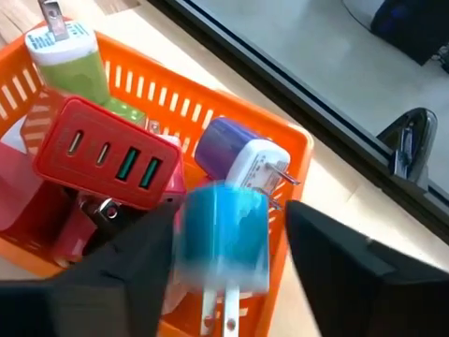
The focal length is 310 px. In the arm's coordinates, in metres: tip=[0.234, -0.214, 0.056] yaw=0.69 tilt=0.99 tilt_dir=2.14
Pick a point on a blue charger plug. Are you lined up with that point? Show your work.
Blue charger plug: at (224, 238)
Where the gripper would land if lowered straight down: (237, 221)
Error right in the picture ≈ -0.005 m
Error up in the picture ≈ -0.006 m
Picture right, in the arm's axes = (cos(yaw), sin(yaw)) = (cos(0.69), sin(0.69)) = (0.771, 0.637)
Picture up, in the arm's axes = (-sin(yaw), cos(yaw)) = (-0.637, 0.771)
Move = error right * picture right + error up * picture up = -0.005 * (0.771, 0.637) + (-0.006) * (-0.637, 0.771) = (0.000, -0.008) m
Target = tip + move = (0.234, -0.214) + (0.000, -0.008) = (0.234, -0.222) m
Distance to move = sqrt(0.000^2 + (-0.008)^2) = 0.008 m
Lined up (within 0.02 m)? 0.008 < 0.02, so yes
